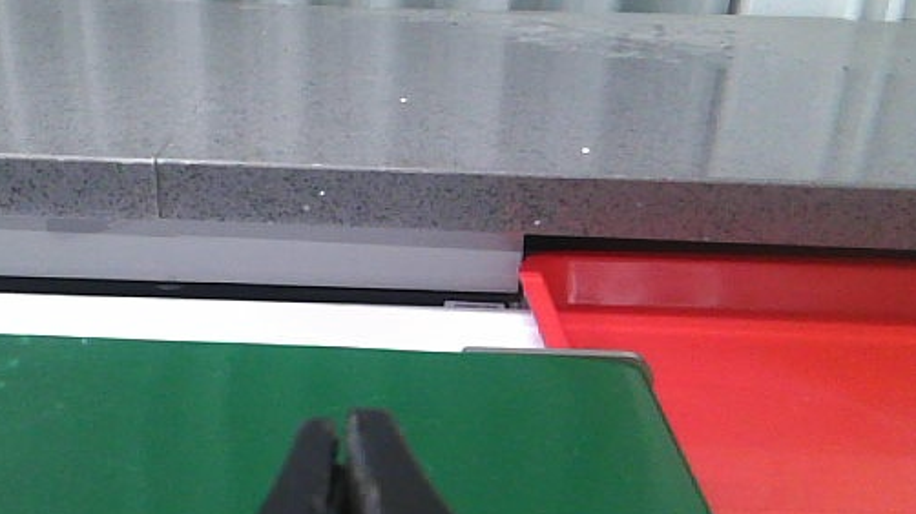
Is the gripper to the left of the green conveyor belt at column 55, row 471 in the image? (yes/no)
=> No.
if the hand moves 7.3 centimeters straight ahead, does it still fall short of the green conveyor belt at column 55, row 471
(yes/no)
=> Yes.
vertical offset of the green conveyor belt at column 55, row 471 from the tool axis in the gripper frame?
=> 11.1 centimeters down.
